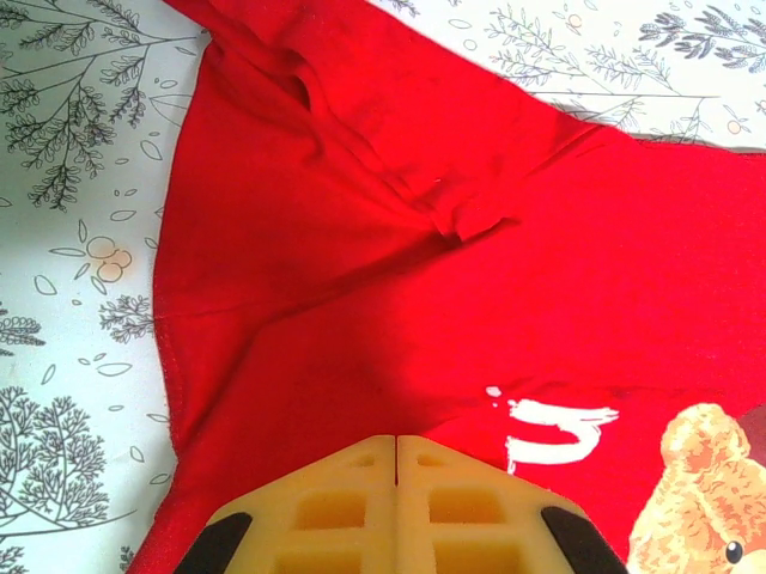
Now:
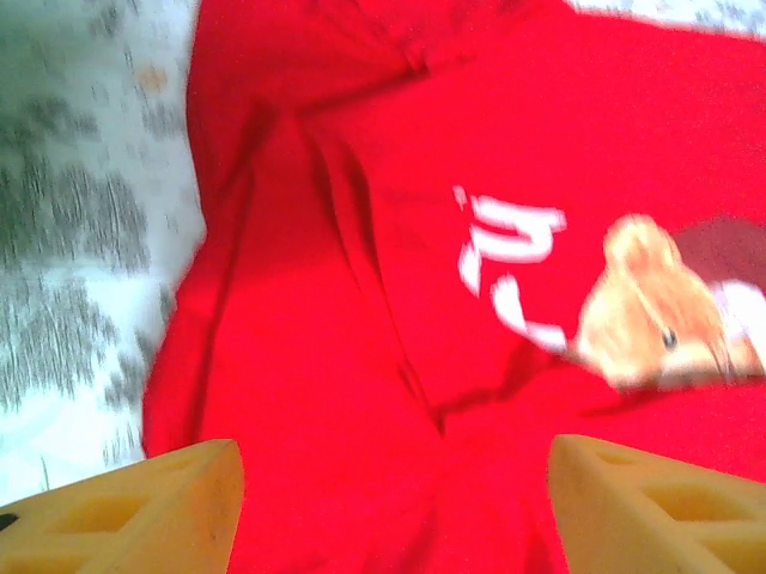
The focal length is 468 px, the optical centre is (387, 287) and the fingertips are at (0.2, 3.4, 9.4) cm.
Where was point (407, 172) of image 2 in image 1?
[432, 370]
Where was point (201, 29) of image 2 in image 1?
[173, 195]
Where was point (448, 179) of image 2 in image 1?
[481, 373]
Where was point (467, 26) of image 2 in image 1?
[508, 174]
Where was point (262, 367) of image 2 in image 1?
out of view
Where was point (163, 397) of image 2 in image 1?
out of view
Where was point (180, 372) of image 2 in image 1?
out of view
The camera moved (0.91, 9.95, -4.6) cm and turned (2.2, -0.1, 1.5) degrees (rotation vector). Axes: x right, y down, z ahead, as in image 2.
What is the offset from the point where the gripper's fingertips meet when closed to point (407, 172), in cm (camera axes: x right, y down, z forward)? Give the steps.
Match in image 1: (432, 370)
Lens distortion: small
Corrected for the turn = (432, 370) rotated by (-2.2, 0.1, -1.5) degrees = (436, 387)
Shift in y = 387 - 172 = 215 px
Pixels from centre = 387 - 287 = 100 px
Depth = (focal length · move down - pixels from centre · move ahead) / shift = (468 · 9.95 - 100 · (-4.6)) / 215 = (4656.6 - (-460)) / 215 = 5116.6 / 215 = 23.8 cm
Right of the camera = (x - centre x) · depth / focal length = (407 - 387) · 23.8 / 468 = 1.0 cm
Down from the camera = (y - centre y) · depth / focal length = (172 - 287) · 23.8 / 468 = -5.8 cm
Offset = (right, down, depth) - fingertips = (1.0, -5.8, 23.8) - (0.2, 3.4, 9.4) = (0.8, -9.2, 14.4) cm
Would the fingertips close on that exact spot? no
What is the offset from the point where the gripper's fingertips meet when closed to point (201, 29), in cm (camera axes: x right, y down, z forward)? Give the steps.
Match in image 1: (173, 195)
Lens distortion: small
Corrected for the turn = (173, 195) rotated by (-2.2, 0.1, -1.5) degrees = (173, 219)
Shift in y = 219 - 29 = 190 px
Pixels from centre = 219 - 287 = -68 px
Depth = (focal length · move down - pixels from centre · move ahead) / shift = (468 · 9.95 - (-68) · (-4.6)) / 190 = (4656.6 - 312.8) / 190 = 4343.8 / 190 = 22.9 cm
Right of the camera ≈ -9.2 cm
Down from the camera ≈ -12.8 cm
Offset = (right, down, depth) - fingertips = (-9.2, -12.8, 22.9) - (0.2, 3.4, 9.4) = (-9.4, -16.2, 13.5) cm
Would the fingertips close on that exact spot? no
